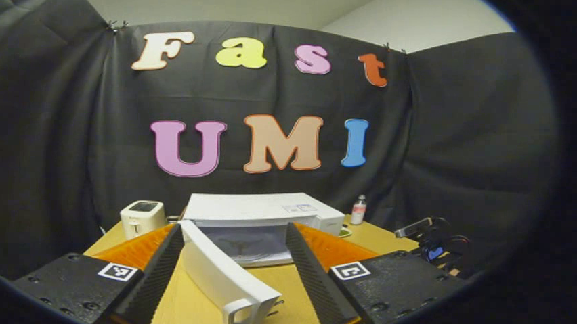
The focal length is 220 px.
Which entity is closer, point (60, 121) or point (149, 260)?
point (149, 260)

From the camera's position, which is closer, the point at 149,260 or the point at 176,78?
the point at 149,260

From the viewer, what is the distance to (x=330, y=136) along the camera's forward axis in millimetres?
958

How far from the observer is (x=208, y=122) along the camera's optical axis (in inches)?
30.33

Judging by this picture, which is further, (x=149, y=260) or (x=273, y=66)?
(x=273, y=66)

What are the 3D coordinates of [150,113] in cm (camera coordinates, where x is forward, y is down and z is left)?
(68.4, -21.0, 52.4)

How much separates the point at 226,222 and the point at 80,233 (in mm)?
687

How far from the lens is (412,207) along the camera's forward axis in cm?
107.5

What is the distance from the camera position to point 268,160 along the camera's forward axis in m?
0.881

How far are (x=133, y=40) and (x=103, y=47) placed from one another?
16.6cm

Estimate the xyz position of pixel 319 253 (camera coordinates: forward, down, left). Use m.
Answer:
(0.102, 0.053, -0.019)

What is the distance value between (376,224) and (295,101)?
0.818 metres

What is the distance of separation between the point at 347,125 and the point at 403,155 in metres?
0.388

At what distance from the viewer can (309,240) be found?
0.389 ft

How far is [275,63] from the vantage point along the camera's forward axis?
32.97 inches

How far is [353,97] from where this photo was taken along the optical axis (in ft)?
3.223

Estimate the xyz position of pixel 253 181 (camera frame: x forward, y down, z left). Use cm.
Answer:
(86.7, 9.2, 13.9)

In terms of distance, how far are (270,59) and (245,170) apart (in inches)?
21.45

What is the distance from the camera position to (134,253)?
7.7 cm

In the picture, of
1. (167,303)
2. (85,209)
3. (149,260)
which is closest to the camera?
(149,260)

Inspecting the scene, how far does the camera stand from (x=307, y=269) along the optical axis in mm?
94

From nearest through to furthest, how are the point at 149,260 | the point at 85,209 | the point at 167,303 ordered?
the point at 149,260 → the point at 167,303 → the point at 85,209

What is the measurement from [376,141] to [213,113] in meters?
0.790
